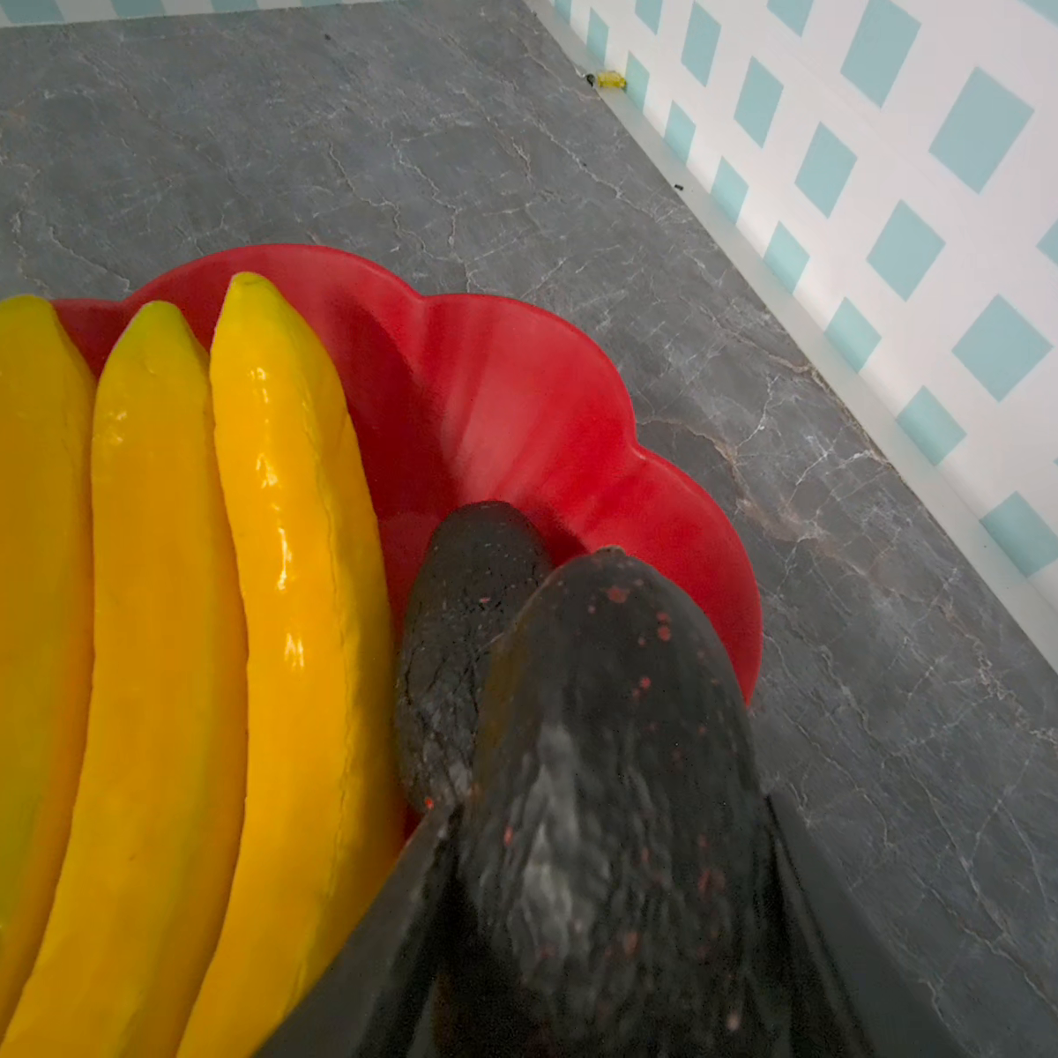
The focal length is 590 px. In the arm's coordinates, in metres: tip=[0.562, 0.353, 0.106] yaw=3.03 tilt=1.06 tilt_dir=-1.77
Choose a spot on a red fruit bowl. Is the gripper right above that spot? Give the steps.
Red fruit bowl: pixel (488, 398)
Spot straight below the gripper: (605, 843)
Offset right in the image ≈ -0.034 m
Offset up in the image ≈ 0.131 m
Image right, in the arm's axes = (cos(yaw), sin(yaw)) = (cos(3.03), sin(3.03)) = (-0.994, 0.111)
Image up, in the arm's axes = (-sin(yaw), cos(yaw)) = (-0.111, -0.994)
Move = offset right * image right + offset up * image up = -0.034 * (-0.994, 0.111) + 0.131 * (-0.111, -0.994) = (0.019, -0.134) m
Target = tip + move = (0.562, 0.353) + (0.019, -0.134) = (0.581, 0.219) m
Length of the move = sqrt(0.019^2 + (-0.134)^2) = 0.135 m
Lined up (within 0.02 m)? 0.135 >= 0.02, so no
